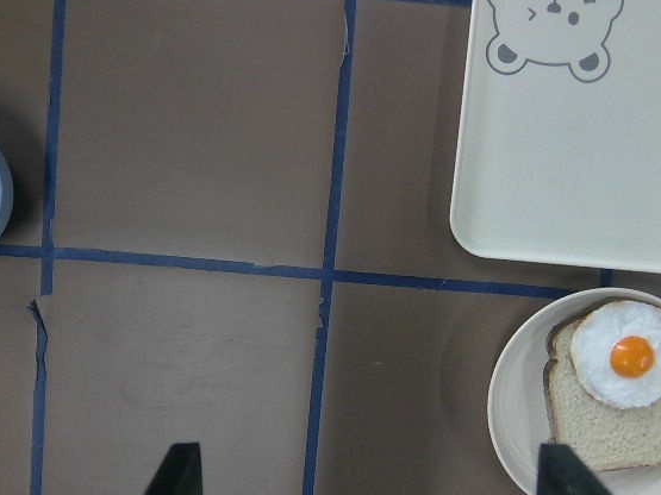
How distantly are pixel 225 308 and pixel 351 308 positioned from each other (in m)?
0.110

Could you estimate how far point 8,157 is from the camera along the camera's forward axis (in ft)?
1.527

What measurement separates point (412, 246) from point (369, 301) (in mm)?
60

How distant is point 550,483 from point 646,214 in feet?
1.358

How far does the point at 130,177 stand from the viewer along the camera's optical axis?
0.469m

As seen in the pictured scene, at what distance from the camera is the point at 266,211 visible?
473mm

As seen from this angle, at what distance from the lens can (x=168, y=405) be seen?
1.575ft

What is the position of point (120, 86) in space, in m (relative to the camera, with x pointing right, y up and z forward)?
(-0.176, 0.136, 0.465)

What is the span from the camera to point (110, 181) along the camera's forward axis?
469 mm

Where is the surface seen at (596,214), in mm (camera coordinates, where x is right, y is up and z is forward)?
(228, 28, 478)

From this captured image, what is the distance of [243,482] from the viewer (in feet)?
1.593

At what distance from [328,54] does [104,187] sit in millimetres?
221

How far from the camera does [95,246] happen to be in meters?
0.471

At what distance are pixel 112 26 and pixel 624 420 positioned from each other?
54.6 cm

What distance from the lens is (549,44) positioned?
1.540 feet

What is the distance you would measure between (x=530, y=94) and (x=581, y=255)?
5.67 inches

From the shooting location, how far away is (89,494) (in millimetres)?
483

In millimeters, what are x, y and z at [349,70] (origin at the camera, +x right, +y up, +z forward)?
(16, 149, 468)
